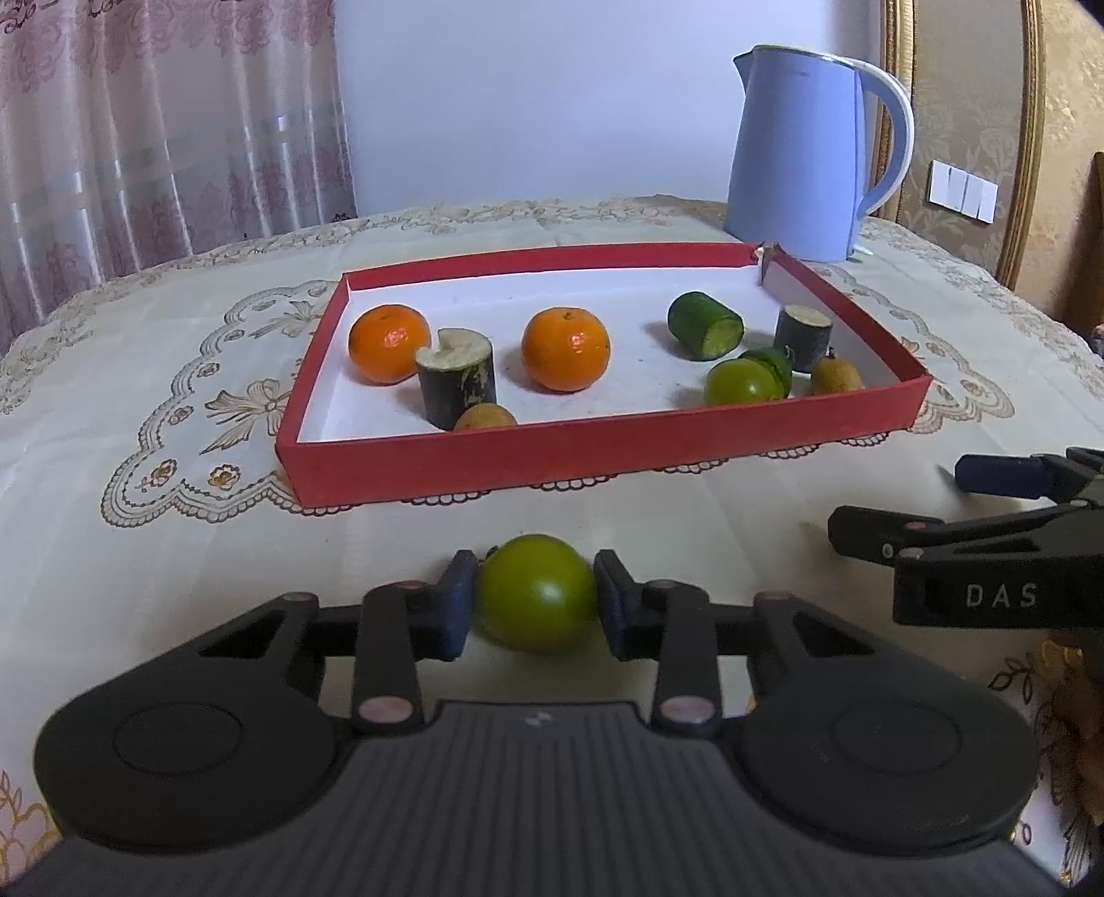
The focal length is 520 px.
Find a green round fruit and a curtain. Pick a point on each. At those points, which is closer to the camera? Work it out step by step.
Green round fruit: at (537, 592), depth ≈ 12.7 cm
Curtain: at (159, 125), depth ≈ 59.6 cm
Comparison: 12.7 < 59.6
Answer: green round fruit
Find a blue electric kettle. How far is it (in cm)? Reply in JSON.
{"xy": [801, 152], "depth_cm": 40.6}
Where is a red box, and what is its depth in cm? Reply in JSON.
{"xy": [594, 446], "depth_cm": 19.2}
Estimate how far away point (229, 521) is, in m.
0.18
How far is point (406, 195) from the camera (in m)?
1.15
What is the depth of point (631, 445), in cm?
19.5
